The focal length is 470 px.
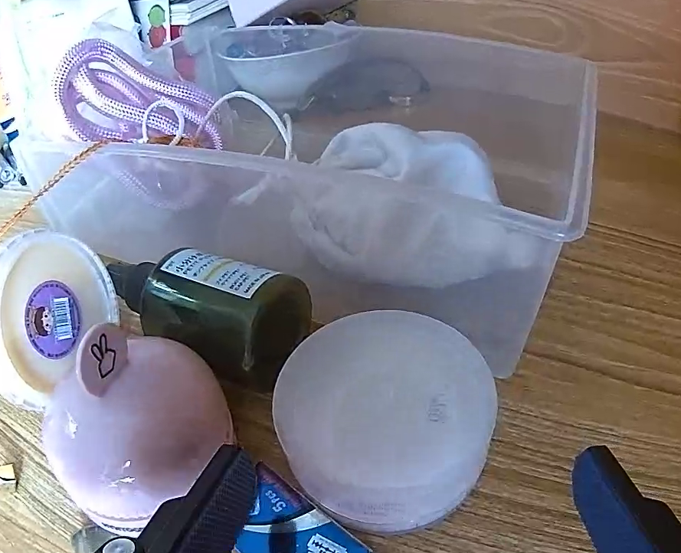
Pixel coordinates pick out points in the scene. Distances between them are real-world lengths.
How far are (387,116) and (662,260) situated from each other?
0.182 metres

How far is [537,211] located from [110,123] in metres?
0.226

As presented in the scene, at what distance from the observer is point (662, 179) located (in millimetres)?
248

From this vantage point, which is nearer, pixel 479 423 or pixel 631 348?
pixel 479 423

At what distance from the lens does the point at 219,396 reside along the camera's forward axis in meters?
0.138

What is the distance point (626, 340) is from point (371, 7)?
31.6 centimetres

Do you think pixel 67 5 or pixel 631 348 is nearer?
pixel 631 348

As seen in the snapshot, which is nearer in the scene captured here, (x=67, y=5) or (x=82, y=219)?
(x=82, y=219)

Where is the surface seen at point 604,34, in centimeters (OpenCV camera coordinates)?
(18.4, -18.7, 27.8)

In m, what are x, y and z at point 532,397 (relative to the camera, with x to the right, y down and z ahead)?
(0.067, 0.042, 0.154)

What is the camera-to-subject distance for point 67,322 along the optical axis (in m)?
0.163

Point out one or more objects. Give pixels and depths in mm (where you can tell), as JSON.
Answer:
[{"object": "pink dome gadget", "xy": [136, 427], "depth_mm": 113}, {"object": "dark green bottle", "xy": [228, 305], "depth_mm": 146}, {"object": "clear plastic bin", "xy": [542, 220]}, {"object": "white tub", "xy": [37, 312], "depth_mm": 148}, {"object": "frosted round case", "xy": [389, 412], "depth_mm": 125}]

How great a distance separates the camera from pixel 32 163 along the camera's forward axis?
199 millimetres

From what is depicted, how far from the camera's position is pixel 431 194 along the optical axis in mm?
120

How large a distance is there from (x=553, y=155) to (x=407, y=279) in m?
0.156

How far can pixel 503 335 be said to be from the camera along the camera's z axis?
0.476 feet

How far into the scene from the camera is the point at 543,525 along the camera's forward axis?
0.392 ft

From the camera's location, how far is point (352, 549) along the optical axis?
117 millimetres
